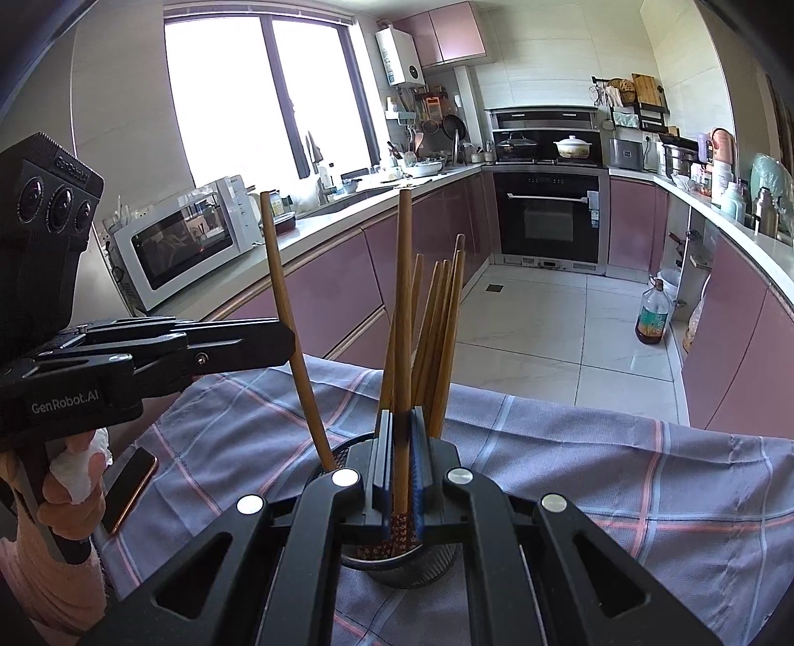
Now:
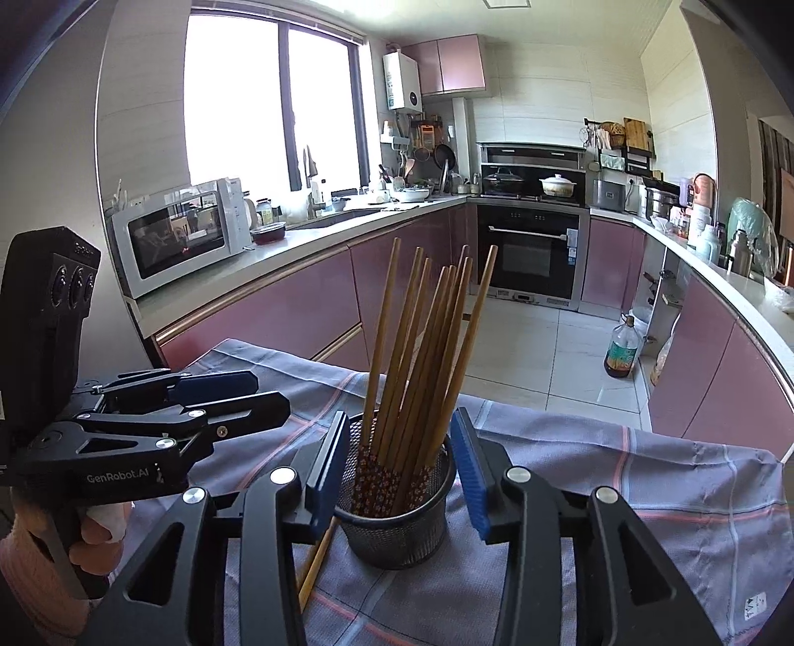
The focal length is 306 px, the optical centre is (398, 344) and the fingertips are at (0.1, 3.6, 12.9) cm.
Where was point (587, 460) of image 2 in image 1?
[616, 463]
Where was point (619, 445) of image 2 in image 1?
[651, 445]
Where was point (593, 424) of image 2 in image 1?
[623, 420]
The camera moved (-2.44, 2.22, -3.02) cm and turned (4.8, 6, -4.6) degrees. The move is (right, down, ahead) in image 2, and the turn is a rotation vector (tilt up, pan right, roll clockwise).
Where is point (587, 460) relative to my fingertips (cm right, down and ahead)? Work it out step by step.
Same point in image 1: (616, 463)
Lens distortion: too large to triangulate
Depth by eye ≈ 23.5 cm
Right of the camera ≈ 18.0 cm
Down from the camera ≈ 11.1 cm
From the fingertips = (right, down, depth) - fingertips = (18.0, 11.1, 23.5) - (0.1, 3.6, 12.9) = (17.9, 7.5, 10.6) cm
Between the fingers? no
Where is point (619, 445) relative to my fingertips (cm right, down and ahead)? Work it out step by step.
Same point in image 1: (651, 445)
Lens distortion: too large to triangulate
Depth by eye ≈ 23.6 cm
Right of the camera ≈ 22.3 cm
Down from the camera ≈ 10.2 cm
From the fingertips = (right, down, depth) - fingertips = (22.3, 10.2, 23.6) - (0.1, 3.6, 12.9) = (22.2, 6.6, 10.7) cm
Between the fingers? no
